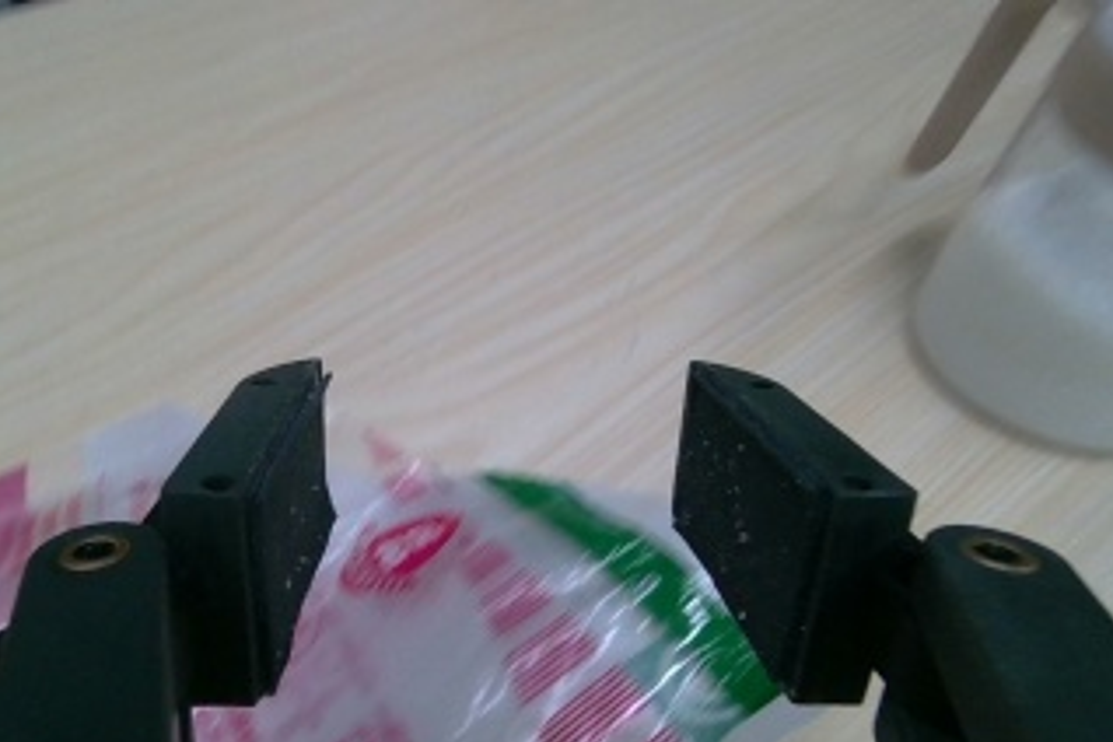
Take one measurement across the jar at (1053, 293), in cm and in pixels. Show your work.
True size ≈ 9.4 cm
Opposite edges: (1053, 75), (1053, 442)
Size in the image = 442 - 75 = 367 px
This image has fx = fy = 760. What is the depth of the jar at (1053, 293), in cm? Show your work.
Distance from the camera = focal length · true size / size in the image = 760 · 9.4 / 367 = 19.5 cm
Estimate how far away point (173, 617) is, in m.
0.067
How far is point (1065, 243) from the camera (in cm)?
17.8
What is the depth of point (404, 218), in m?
0.274
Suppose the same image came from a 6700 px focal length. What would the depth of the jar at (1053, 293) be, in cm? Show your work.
Distance from the camera = focal length · true size / size in the image = 6700 · 9.4 / 367 = 171.6 cm
